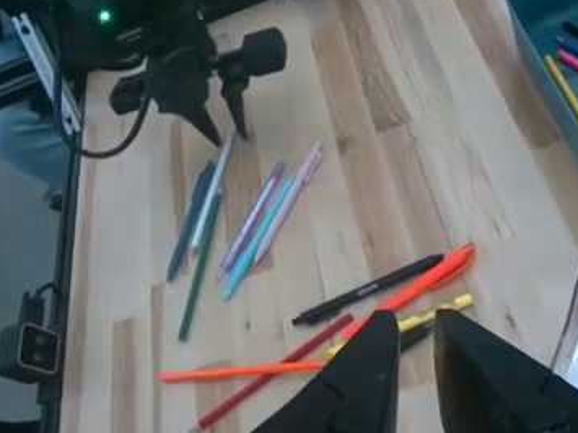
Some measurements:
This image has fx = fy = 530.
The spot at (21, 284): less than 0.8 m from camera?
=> No.
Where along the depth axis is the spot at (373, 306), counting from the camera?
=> 45.1 cm.
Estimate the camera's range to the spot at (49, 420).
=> 52.0 cm.
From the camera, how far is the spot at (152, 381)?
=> 49.9 cm.
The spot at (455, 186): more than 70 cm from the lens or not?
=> No.
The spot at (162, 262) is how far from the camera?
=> 56.5 cm.
